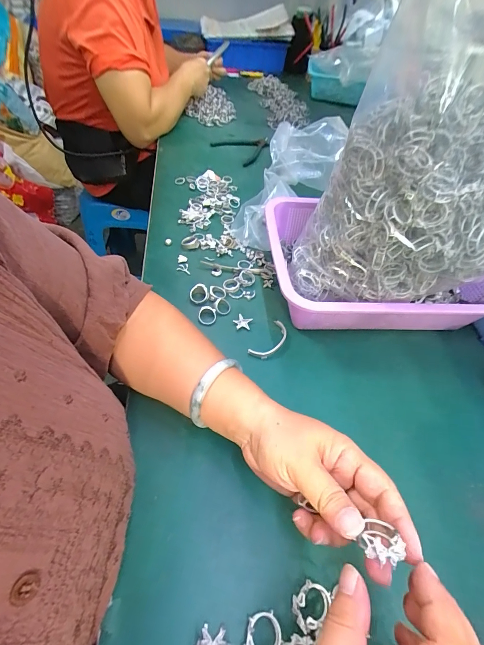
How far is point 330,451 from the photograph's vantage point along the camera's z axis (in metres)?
0.22

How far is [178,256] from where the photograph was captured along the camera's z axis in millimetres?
473

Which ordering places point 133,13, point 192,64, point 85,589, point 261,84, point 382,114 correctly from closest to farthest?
1. point 85,589
2. point 382,114
3. point 133,13
4. point 192,64
5. point 261,84

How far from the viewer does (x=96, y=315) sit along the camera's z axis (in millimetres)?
255

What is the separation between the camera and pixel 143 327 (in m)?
0.30

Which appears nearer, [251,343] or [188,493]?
[188,493]

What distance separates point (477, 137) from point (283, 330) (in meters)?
0.27

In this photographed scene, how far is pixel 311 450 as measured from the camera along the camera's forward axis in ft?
0.72

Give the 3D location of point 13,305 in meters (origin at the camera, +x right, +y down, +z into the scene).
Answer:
(-0.137, -0.010, 0.185)

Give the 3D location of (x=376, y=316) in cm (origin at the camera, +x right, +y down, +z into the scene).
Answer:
(15.9, -0.7, 36.5)

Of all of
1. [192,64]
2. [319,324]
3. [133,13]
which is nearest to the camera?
[319,324]

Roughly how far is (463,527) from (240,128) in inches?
34.61

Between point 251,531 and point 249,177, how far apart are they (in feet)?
1.95

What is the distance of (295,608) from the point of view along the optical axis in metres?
0.23

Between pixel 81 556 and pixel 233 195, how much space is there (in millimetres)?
556

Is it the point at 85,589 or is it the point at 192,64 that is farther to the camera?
the point at 192,64

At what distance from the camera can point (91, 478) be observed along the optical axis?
0.20 metres

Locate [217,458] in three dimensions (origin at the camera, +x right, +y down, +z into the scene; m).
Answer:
(-0.025, 0.134, 0.304)

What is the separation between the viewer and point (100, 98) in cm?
68.1

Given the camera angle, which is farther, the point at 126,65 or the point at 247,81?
the point at 247,81

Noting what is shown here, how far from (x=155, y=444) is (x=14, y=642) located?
0.541 ft

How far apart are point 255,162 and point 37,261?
55.9cm

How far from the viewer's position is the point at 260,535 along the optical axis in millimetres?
265
